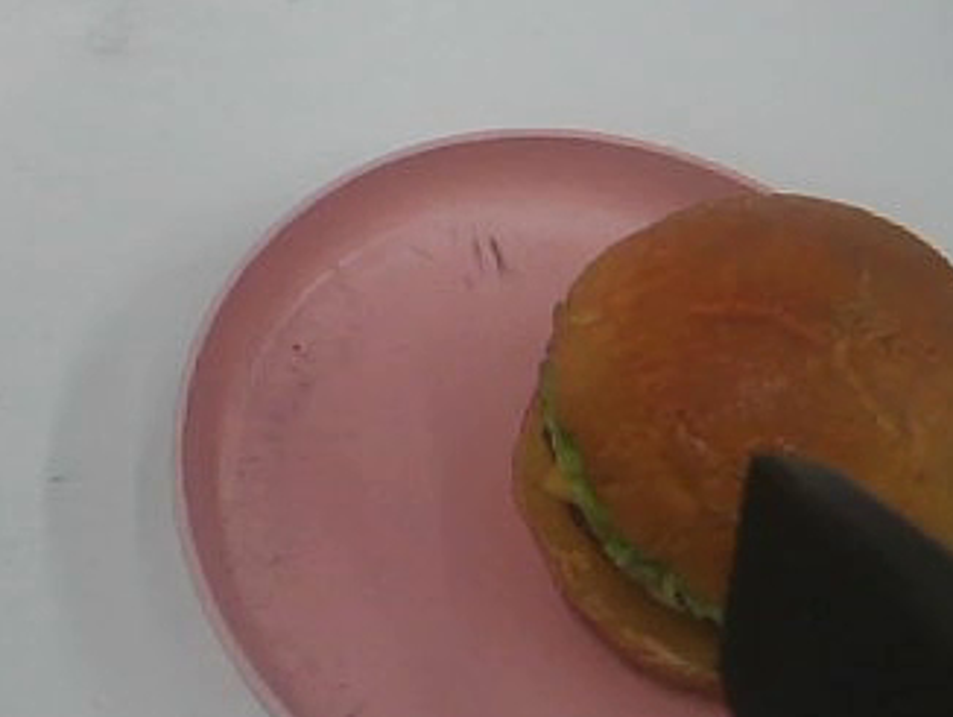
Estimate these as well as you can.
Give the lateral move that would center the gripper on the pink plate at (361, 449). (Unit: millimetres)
Right 17mm

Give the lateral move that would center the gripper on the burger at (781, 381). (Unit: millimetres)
Right 100mm

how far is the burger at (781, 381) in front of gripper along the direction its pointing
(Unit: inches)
Roughly 6.6in

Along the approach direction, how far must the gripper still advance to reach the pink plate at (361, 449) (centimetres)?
Roughly 24.4cm

